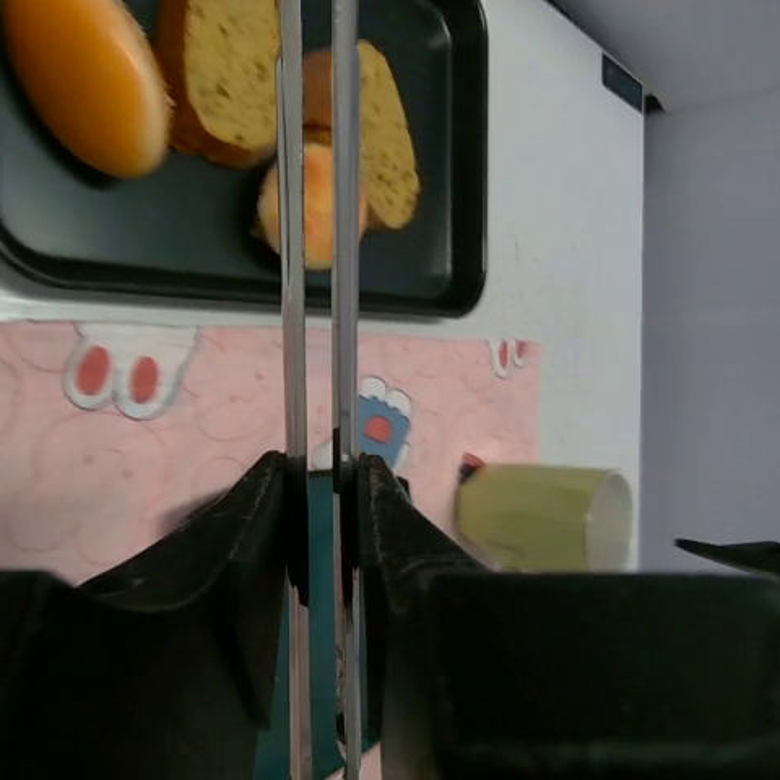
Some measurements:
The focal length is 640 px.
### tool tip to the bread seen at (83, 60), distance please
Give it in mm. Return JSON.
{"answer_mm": 196}

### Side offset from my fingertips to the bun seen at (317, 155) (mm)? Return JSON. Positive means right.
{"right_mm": -12}

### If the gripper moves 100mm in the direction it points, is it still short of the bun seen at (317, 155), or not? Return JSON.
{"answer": true}

